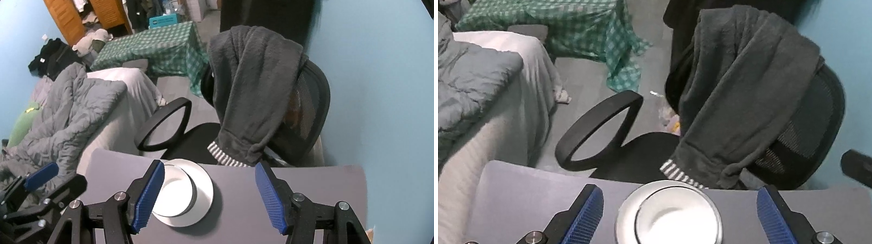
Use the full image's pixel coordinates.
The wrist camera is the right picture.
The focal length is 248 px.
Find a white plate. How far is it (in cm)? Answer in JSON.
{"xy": [627, 239], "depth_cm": 34.2}
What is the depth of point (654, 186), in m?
0.395
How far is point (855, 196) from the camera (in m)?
0.507
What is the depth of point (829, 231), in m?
0.446
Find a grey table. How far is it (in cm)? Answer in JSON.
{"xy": [551, 205], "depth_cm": 38.0}
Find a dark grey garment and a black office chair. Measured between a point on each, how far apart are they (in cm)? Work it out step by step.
Dark grey garment: at (741, 84), depth ≈ 54.4 cm
Black office chair: at (806, 132), depth ≈ 52.0 cm
Difference in the image plane ≈ 18.9 cm
Depth difference = 54.4 − 52.0 = 2.4 cm
Straight-line distance = √(difference in the image plane² + depth difference²) = √(18.9² + 2.4²) = 19.1 cm
